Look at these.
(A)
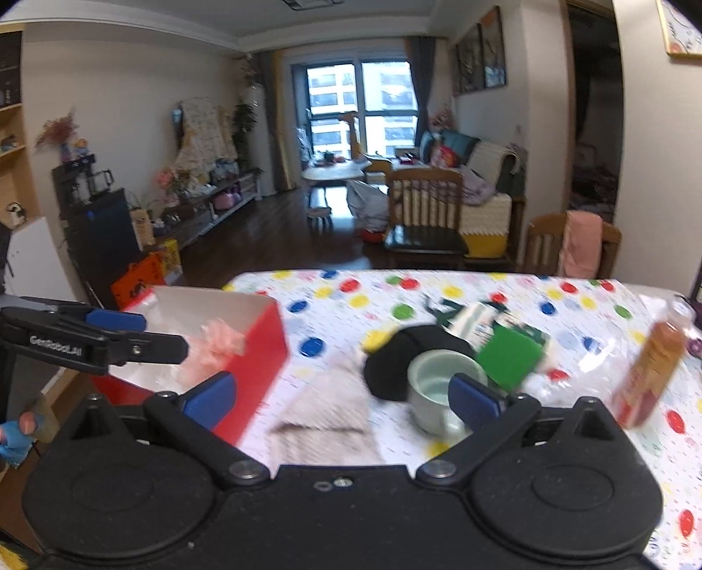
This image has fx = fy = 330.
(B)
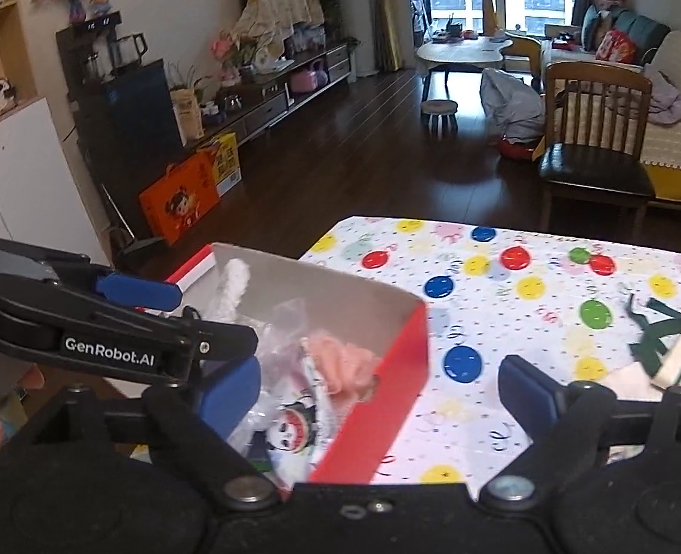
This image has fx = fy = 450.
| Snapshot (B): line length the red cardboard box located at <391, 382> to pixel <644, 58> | 2.785 m |
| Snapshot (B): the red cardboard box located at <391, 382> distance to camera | 0.352 m |
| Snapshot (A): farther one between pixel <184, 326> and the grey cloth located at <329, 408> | Pixel <184, 326> |
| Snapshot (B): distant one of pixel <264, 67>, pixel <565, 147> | Pixel <264, 67> |
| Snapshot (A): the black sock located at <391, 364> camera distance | 0.389 m |
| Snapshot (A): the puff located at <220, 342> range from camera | 0.405 m |
